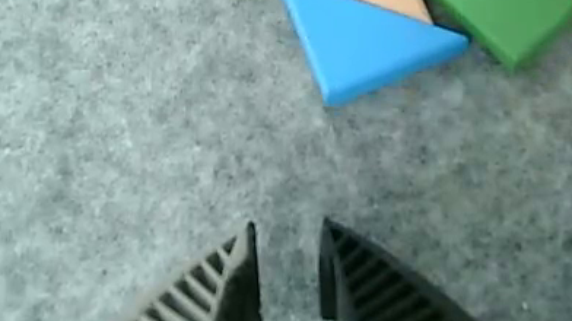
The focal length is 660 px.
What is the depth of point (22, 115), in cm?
16.7
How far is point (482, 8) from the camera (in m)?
0.142
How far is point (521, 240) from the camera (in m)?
0.143
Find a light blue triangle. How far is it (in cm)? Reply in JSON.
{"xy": [362, 47], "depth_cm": 14.7}
